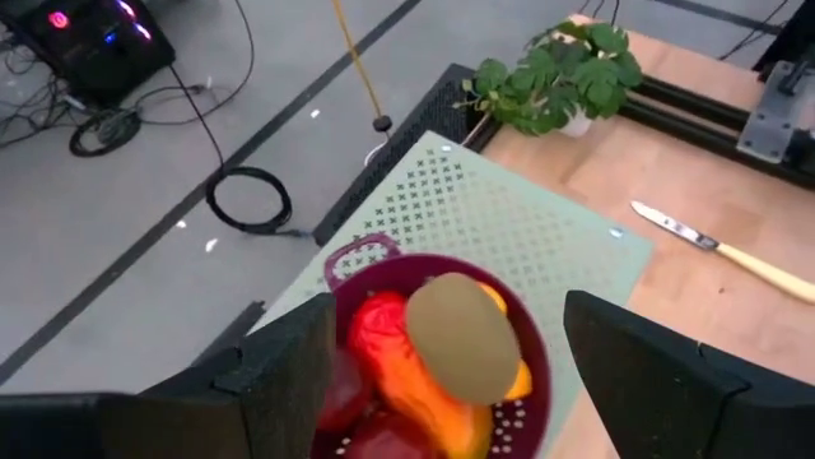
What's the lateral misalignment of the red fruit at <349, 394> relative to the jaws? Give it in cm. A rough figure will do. 4 to the left
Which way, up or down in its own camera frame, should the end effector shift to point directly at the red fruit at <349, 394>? down
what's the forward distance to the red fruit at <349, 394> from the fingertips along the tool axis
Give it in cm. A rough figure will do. 8
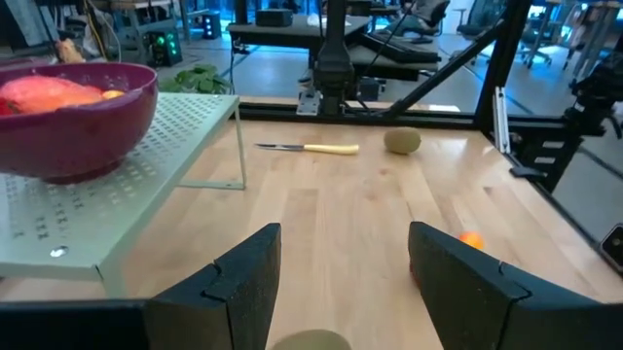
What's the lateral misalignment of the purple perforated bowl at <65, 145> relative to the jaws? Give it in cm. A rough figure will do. 17 to the left
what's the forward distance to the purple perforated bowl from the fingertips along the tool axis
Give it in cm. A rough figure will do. 10
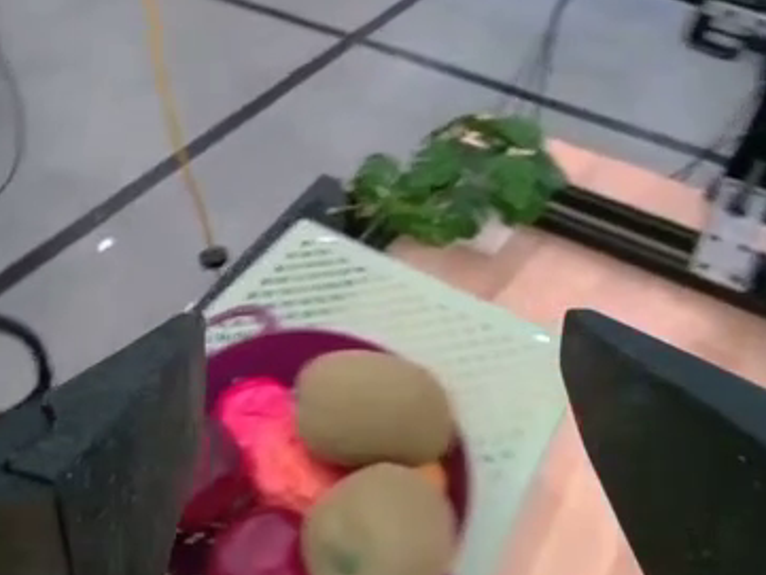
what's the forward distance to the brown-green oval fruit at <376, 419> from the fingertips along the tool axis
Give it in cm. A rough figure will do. 14
